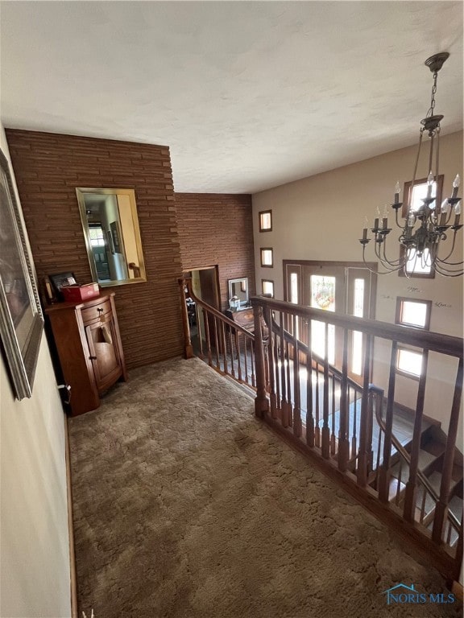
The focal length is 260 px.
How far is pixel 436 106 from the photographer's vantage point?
2543mm

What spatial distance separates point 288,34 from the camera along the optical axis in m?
1.48

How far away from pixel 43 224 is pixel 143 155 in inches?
50.8

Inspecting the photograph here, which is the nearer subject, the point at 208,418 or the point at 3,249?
the point at 3,249

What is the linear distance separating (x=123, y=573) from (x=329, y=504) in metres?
1.06

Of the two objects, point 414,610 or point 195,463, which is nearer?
point 414,610

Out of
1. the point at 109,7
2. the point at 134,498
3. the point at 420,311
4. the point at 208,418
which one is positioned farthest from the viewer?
the point at 420,311

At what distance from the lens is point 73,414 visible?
2.39 m

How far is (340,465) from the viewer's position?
151 cm

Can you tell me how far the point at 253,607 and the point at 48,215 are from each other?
3226 mm

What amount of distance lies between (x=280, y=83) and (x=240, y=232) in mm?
4865

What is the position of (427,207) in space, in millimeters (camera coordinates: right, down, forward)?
(1571, -819, 2127)

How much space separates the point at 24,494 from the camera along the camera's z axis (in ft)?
2.74

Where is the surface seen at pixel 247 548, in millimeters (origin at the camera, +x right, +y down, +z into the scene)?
(75, 1141, 1260)

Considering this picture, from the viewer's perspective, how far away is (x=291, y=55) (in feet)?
5.46

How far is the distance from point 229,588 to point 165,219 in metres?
3.17

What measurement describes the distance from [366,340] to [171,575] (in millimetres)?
1378

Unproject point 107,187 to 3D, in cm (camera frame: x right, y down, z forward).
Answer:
(-133, -130, 282)

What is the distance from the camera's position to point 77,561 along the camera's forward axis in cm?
127

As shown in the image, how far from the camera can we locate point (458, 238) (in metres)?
3.45

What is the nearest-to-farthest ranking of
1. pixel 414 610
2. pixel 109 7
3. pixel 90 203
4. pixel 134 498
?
pixel 414 610 < pixel 109 7 < pixel 134 498 < pixel 90 203

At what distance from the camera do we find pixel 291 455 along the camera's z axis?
1761 millimetres

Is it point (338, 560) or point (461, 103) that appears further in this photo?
point (461, 103)
